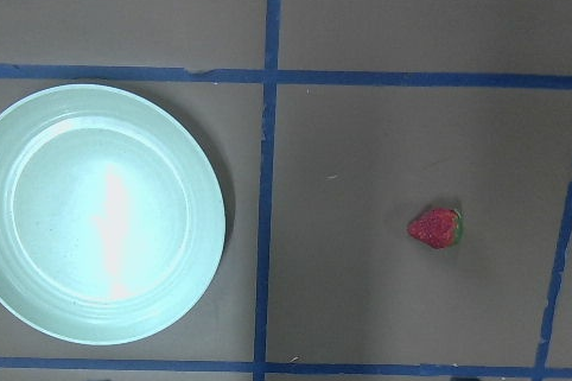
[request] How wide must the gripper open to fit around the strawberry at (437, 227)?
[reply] about 0.039 meters
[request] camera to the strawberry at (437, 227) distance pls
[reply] about 0.412 meters
